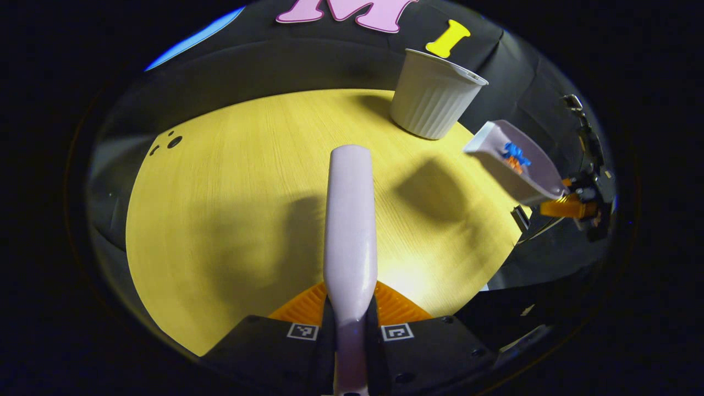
distance camera to the surface at x=308, y=193 = 25.6 cm
depth at the surface at x=291, y=318 = 7.8 cm
sensor-to-surface at x=384, y=319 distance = 8.0 cm
real distance the surface at x=303, y=113 to the surface at x=405, y=129 = 25.2 cm
